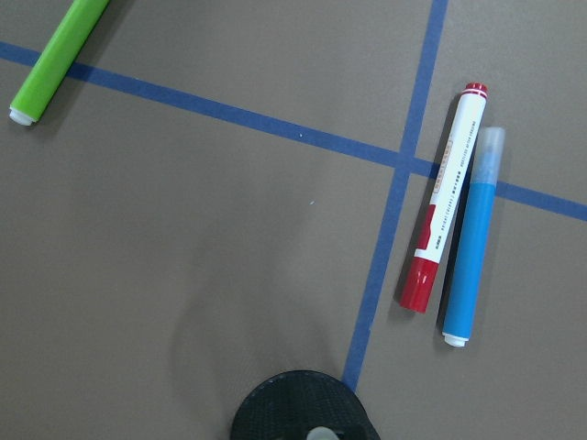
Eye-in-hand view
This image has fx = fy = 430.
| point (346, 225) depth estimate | 26 cm |
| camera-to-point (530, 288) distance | 26 cm |
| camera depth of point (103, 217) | 25 cm |
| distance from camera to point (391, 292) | 26 cm |
